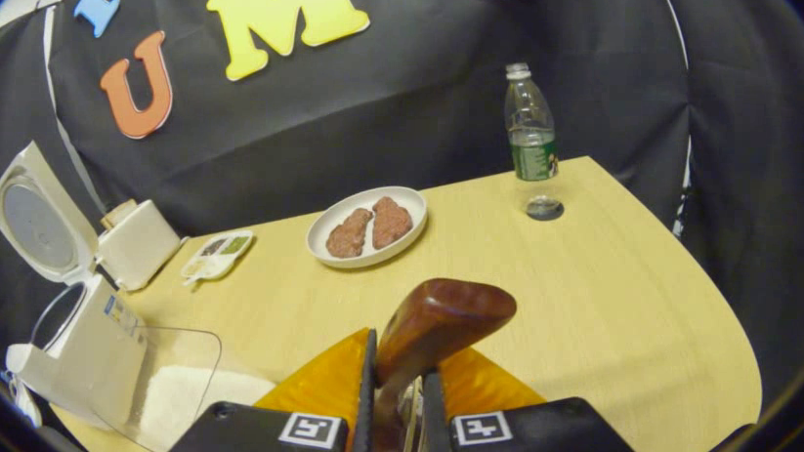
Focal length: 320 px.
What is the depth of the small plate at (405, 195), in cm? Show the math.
Actual span ≈ 19.6 cm
Opposite edges: (309, 251), (426, 204)
Span in the image = √((426 - 309)² + (251 - 204)²) = 126 px
Depth = focal length × actual span / span in the image = 320 × 19.6 / 126 = 49.8 cm
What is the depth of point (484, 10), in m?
0.475
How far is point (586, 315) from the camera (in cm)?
23.1
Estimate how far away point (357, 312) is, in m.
0.340
